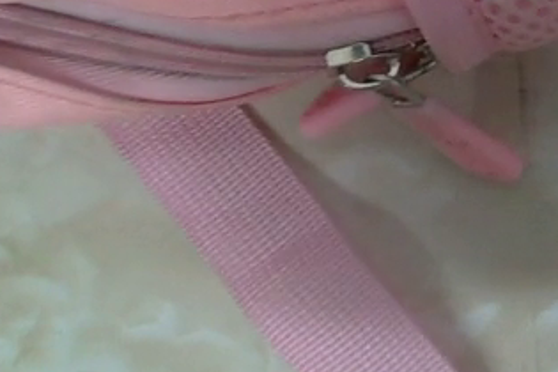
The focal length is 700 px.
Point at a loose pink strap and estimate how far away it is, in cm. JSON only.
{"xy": [333, 319], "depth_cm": 14.5}
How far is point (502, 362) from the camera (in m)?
0.142
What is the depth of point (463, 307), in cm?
14.2
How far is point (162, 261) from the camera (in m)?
0.148
